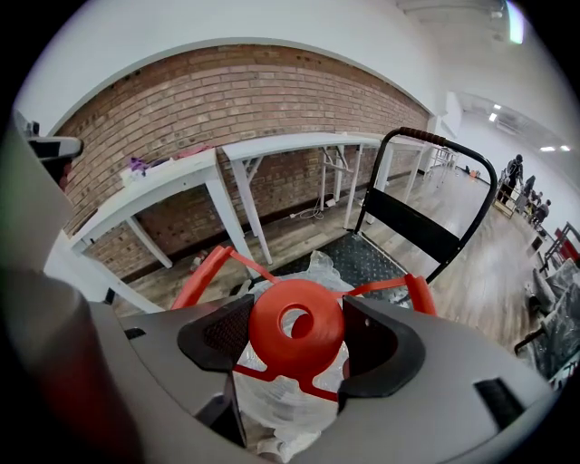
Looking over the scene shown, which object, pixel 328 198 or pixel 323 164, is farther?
pixel 328 198

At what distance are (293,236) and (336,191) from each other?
0.720 meters

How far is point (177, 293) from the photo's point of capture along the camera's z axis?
774mm

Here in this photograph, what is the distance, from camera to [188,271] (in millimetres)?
930

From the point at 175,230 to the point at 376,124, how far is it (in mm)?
2330

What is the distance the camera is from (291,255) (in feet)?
3.291

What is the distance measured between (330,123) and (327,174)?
48.6 centimetres

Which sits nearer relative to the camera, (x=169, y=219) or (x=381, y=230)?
(x=169, y=219)

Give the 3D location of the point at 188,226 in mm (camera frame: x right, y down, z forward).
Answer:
(-869, -42, 929)

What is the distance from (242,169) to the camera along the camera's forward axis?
507mm

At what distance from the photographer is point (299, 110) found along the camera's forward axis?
2.751 feet

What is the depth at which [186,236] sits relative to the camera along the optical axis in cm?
96.3

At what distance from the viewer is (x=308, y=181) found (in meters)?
1.264

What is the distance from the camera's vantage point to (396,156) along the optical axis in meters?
1.778

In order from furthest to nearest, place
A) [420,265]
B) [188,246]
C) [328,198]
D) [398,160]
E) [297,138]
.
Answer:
[398,160]
[328,198]
[188,246]
[420,265]
[297,138]

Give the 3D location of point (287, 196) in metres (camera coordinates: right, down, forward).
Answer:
(-0.077, -0.328, 1.244)

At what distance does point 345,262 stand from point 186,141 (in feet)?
3.993

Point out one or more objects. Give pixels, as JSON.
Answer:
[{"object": "red cap", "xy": [296, 327]}]
